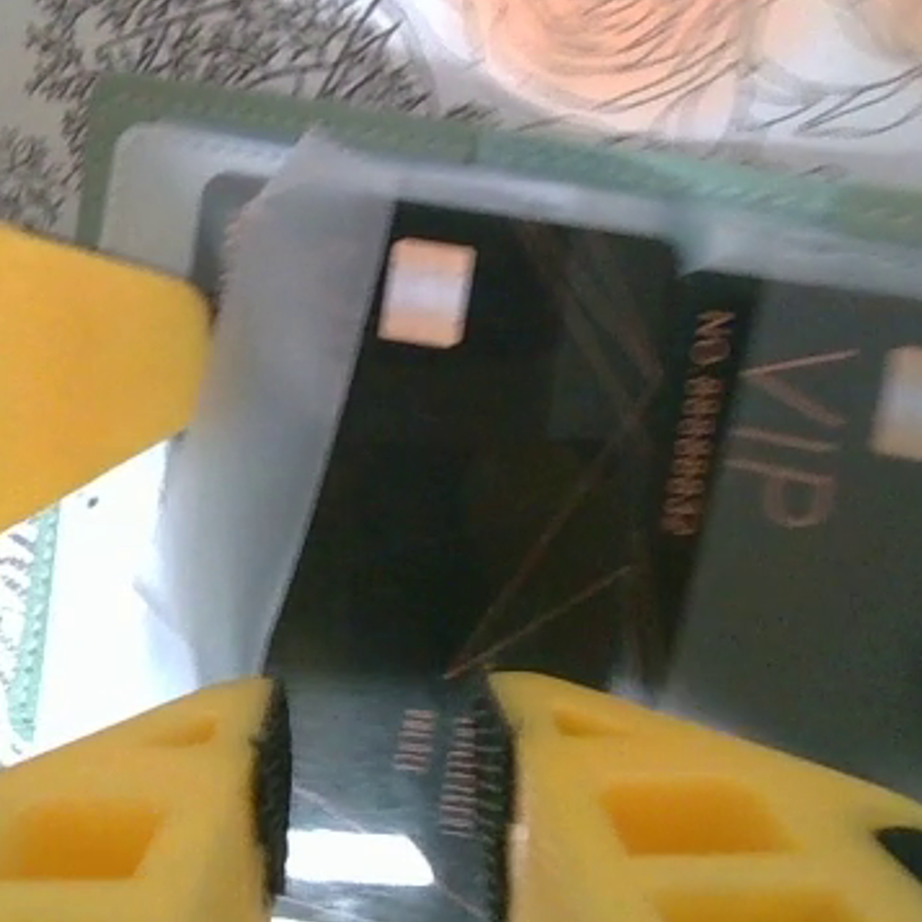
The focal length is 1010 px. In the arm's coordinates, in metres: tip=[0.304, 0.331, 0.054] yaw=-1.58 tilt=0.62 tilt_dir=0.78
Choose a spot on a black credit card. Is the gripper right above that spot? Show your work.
Black credit card: pixel (494, 494)
Spot straight below the gripper: (493, 632)
Gap right in the picture ≈ 0.001 m
Gap up in the picture ≈ 0.016 m
Picture right, in the arm's axes = (cos(yaw), sin(yaw)) = (cos(-1.58), sin(-1.58)) = (-0.009, -1.000)
Picture up, in the arm's axes = (-sin(yaw), cos(yaw)) = (1.000, -0.009)
Move = gap right · picture right + gap up · picture up = 0.001 · (-0.009, -1.000) + 0.016 · (1.000, -0.009) = (0.016, -0.001) m
Goal = tip + move = (0.304, 0.331) + (0.016, -0.001) = (0.320, 0.330) m
Distance to move = √(0.016² + (-0.001)²) = 0.016 m
Lined up (within 0.02 m)? 0.016 < 0.02, so yes
